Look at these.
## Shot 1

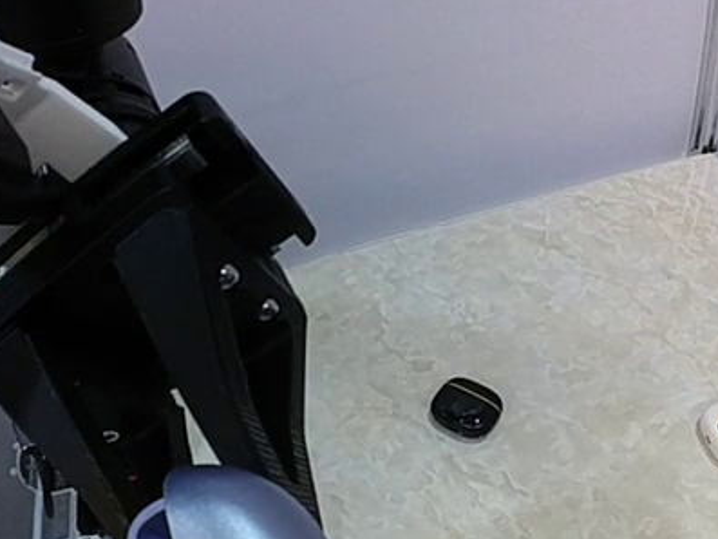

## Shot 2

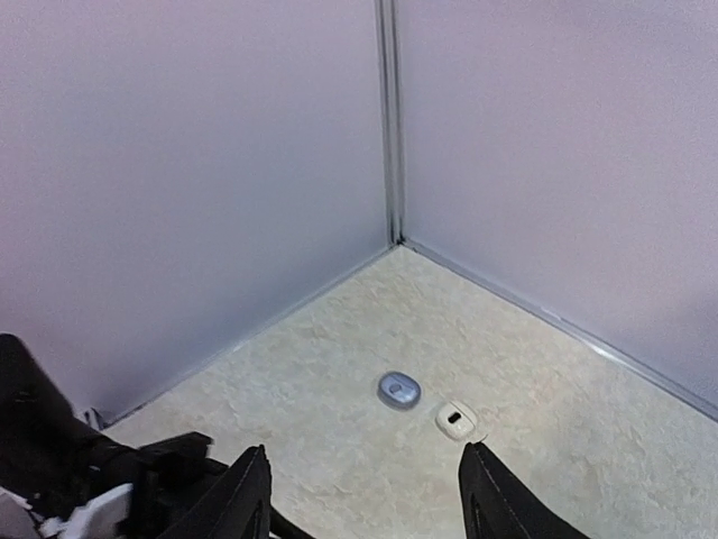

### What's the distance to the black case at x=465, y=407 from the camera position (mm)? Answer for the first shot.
466

